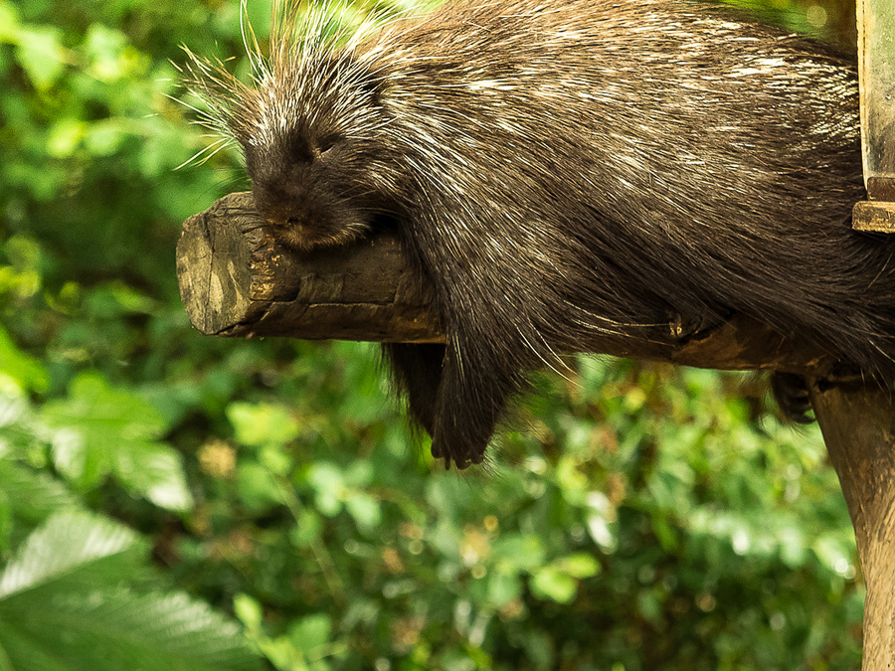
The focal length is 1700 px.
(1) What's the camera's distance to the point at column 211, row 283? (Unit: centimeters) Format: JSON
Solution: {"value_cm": 139.5}
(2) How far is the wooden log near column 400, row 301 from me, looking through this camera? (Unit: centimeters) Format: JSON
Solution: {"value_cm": 136.7}
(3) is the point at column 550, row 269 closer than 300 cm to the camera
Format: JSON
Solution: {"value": true}
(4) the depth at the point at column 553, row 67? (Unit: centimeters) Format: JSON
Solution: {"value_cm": 136.8}
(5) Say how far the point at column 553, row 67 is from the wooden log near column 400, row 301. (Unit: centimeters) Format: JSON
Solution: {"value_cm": 22.5}
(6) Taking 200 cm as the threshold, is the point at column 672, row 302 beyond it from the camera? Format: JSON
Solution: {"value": false}
